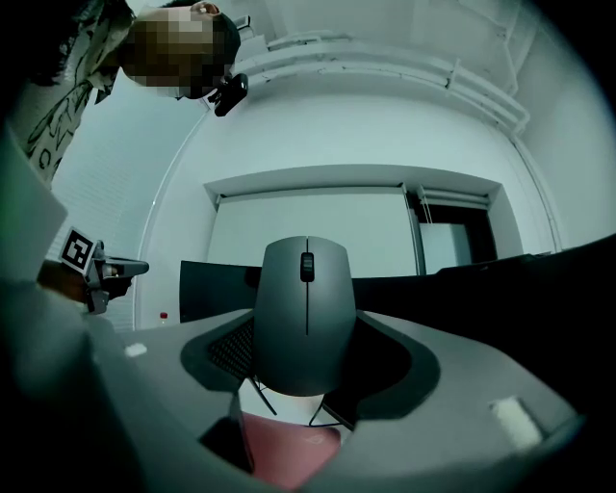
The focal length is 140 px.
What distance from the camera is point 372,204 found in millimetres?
773

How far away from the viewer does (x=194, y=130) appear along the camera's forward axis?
0.700 m

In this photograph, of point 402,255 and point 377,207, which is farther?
point 377,207

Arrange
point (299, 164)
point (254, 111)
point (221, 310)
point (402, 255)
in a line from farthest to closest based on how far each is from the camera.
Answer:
point (254, 111) → point (299, 164) → point (402, 255) → point (221, 310)

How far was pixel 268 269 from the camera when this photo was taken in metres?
0.108

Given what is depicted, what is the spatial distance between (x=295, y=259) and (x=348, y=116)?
120.5cm

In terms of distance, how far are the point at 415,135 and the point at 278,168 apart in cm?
92.9

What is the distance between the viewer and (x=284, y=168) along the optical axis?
75.7 centimetres

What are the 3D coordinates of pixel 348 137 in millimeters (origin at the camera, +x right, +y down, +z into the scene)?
(255, -644, 762)

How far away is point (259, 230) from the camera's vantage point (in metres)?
0.840

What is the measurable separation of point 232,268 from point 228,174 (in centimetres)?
70.5

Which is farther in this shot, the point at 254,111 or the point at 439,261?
the point at 254,111

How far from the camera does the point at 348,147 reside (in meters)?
0.733

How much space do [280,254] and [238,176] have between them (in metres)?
0.915

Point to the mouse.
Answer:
(306,318)

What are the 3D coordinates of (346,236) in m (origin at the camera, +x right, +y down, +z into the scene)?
(0.203, -0.029, 0.747)

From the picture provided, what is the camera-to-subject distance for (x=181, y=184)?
68.9cm

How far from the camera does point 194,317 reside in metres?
0.435
